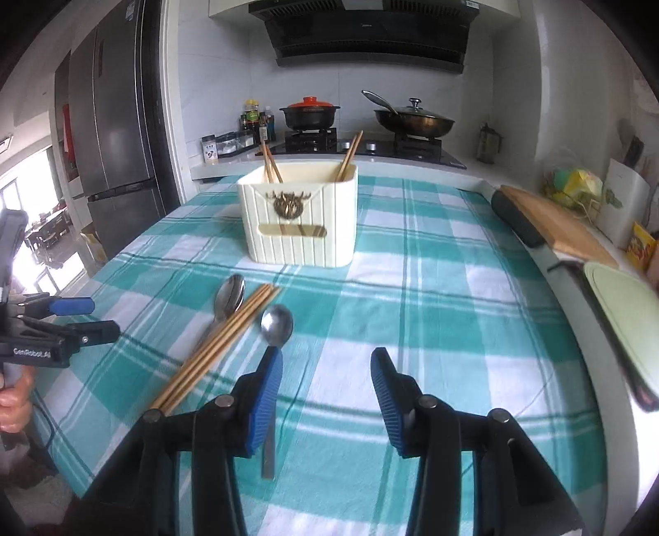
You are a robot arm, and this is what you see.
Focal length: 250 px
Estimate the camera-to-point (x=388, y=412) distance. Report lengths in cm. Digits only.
8
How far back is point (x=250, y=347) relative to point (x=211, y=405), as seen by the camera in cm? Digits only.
19
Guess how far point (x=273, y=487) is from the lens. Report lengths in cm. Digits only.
15
